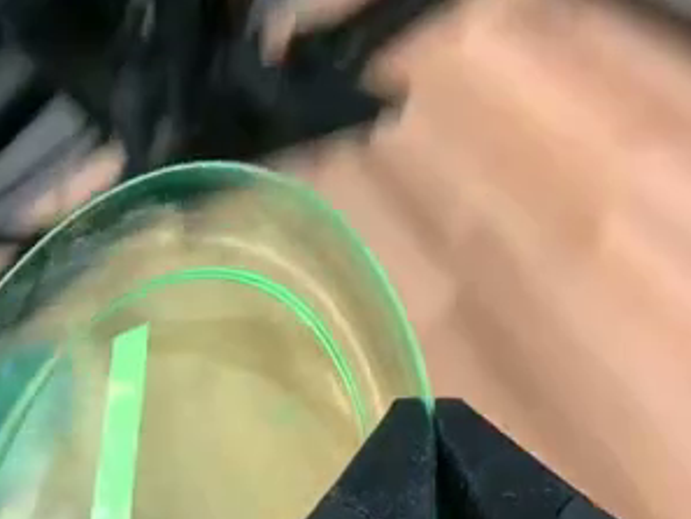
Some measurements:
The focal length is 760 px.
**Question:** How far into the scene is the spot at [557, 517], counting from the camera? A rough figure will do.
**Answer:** Roughly 7 cm.

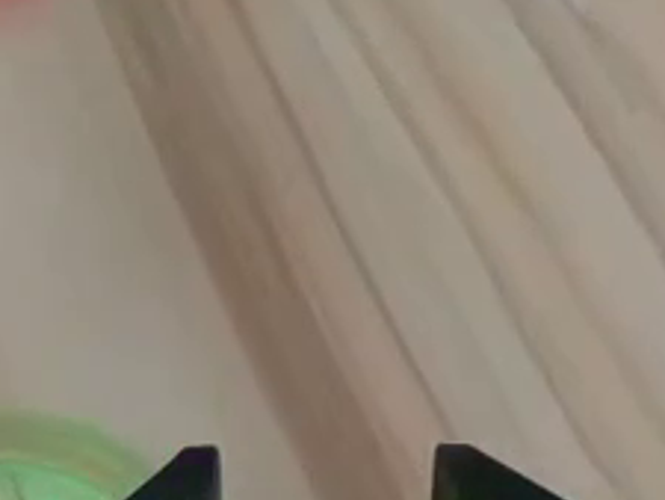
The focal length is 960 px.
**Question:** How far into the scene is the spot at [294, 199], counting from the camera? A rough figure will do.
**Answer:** Roughly 35 cm.

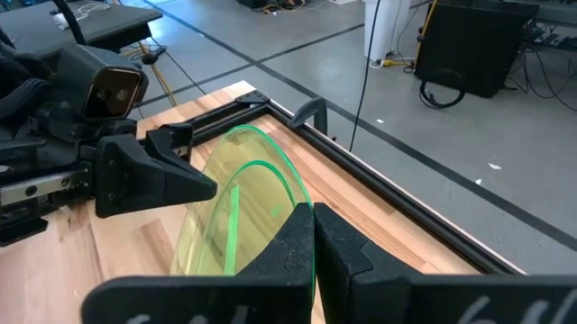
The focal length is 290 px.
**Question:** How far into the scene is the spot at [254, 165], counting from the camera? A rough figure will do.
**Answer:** Roughly 17 cm.

